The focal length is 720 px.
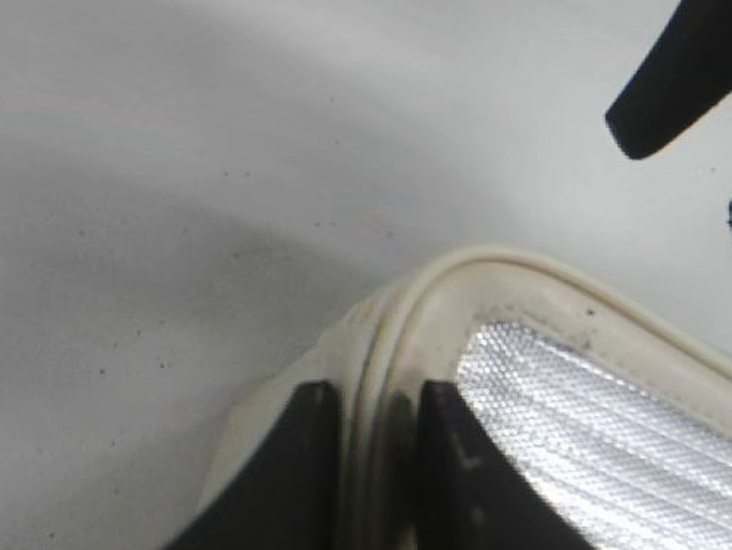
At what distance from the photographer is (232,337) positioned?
0.233 meters

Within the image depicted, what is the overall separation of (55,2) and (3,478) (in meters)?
0.148

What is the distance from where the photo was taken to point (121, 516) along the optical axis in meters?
0.218

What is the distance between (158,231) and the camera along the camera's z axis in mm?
231

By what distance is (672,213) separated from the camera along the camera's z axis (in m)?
0.287

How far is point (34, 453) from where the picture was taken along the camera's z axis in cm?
21.4

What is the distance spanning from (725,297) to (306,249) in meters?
0.169

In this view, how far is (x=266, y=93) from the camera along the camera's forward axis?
24.6 centimetres

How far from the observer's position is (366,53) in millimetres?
258

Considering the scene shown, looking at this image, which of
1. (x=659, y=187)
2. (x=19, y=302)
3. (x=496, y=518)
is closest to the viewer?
(x=496, y=518)

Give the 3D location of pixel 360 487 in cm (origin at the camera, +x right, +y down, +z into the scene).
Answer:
(-0.1, 3.2, 11.0)

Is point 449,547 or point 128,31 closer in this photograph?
point 449,547

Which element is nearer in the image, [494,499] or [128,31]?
[494,499]

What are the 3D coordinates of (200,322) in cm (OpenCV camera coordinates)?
(-5.3, 1.5, 23.1)

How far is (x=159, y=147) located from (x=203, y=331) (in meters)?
0.062

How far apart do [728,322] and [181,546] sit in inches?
10.52

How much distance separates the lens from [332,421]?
0.106 m

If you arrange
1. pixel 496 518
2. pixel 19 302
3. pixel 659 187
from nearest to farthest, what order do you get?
1. pixel 496 518
2. pixel 19 302
3. pixel 659 187

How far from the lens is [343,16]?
258 mm

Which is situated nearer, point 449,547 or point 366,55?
point 449,547

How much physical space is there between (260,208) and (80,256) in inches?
2.29

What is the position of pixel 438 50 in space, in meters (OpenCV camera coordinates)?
(0.027, -0.084, 0.266)
